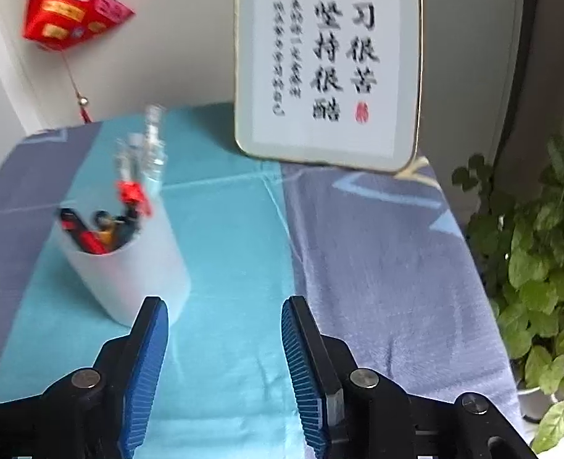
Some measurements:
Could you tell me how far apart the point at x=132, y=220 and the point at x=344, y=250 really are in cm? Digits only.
17.8
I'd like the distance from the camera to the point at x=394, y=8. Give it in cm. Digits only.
31.0
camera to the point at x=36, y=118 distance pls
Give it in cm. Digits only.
70.5
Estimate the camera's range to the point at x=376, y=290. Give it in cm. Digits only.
28.4
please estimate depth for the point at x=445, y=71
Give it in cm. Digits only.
68.0
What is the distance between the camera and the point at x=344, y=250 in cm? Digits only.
31.3
